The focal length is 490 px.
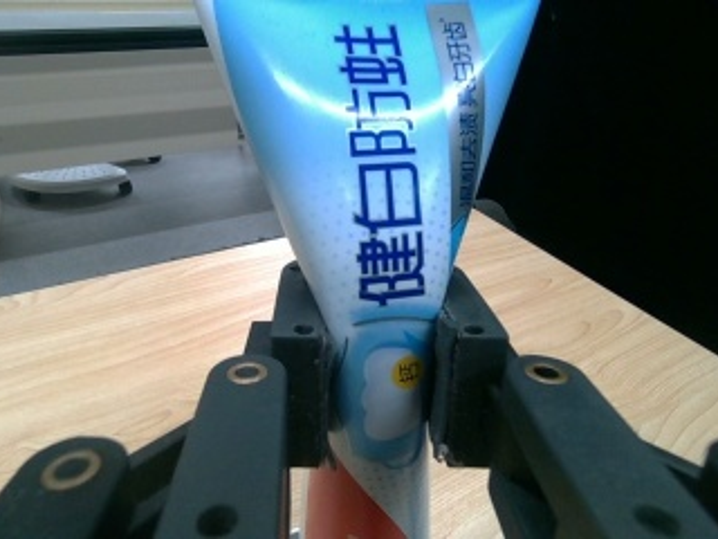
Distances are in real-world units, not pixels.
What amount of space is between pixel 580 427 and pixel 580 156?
4.258ft

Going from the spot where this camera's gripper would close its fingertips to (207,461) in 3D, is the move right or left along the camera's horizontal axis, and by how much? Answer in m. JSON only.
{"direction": "left", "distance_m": 0.017}

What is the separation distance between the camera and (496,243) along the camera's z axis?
0.54 m

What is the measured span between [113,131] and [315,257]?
1453 millimetres

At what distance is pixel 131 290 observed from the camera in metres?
0.42

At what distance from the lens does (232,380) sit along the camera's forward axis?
68 mm

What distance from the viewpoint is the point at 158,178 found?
2.00m

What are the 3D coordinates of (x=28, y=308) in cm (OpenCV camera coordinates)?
(-27.8, 3.3, 38.5)

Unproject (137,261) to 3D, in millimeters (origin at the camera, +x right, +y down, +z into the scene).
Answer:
(-696, -25, 1477)

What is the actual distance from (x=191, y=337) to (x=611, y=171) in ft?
3.52

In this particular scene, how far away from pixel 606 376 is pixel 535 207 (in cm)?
110.7

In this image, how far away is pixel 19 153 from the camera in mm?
1207

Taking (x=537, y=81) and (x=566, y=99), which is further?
(x=537, y=81)

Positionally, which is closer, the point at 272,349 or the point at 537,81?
the point at 272,349

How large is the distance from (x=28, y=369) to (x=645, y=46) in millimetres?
1189

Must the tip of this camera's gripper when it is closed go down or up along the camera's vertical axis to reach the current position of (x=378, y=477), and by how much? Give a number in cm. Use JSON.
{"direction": "down", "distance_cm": 3.1}

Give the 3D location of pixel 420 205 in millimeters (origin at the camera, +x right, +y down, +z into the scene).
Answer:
(10, -11, 81)

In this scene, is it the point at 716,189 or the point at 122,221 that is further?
the point at 122,221

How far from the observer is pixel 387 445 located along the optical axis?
8.9 cm

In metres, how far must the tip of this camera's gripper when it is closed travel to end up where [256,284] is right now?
0.34

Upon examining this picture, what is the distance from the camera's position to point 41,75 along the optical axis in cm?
114.6

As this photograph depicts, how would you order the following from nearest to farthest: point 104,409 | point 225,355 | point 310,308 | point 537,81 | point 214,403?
point 214,403 → point 310,308 → point 104,409 → point 225,355 → point 537,81

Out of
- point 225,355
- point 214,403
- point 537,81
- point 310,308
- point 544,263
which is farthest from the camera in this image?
point 537,81

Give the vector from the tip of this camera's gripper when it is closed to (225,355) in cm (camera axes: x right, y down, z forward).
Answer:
(-10.2, 5.8, 24.8)

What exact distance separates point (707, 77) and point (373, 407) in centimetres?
111.8

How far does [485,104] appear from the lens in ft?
0.28

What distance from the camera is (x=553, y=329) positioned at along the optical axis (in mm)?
424
